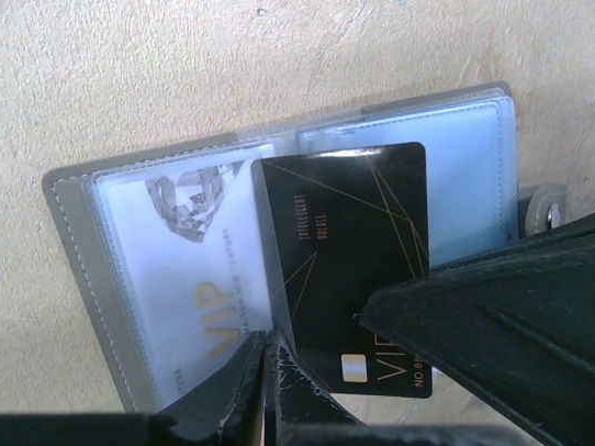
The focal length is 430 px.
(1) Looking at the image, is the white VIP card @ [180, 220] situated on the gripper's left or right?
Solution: Left.
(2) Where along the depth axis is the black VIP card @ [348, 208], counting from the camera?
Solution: 13.5 cm.
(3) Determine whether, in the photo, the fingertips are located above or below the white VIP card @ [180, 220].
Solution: Below.
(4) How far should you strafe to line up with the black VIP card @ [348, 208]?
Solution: Right: 2.7 cm.
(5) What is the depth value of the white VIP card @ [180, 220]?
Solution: 13.3 cm.
